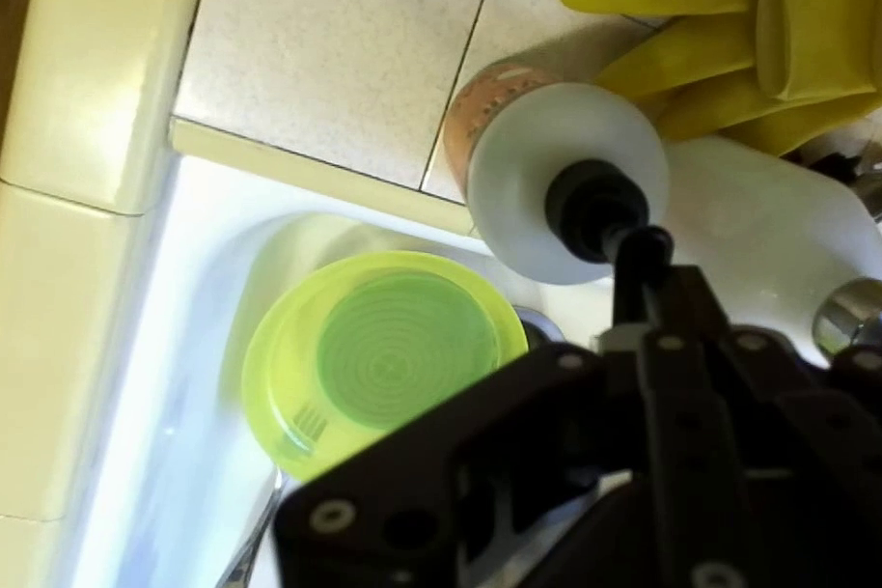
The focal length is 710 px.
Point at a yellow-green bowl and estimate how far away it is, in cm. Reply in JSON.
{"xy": [393, 326], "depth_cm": 47.3}
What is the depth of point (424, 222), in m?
0.339
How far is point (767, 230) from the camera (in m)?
0.241
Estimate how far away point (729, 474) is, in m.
0.087
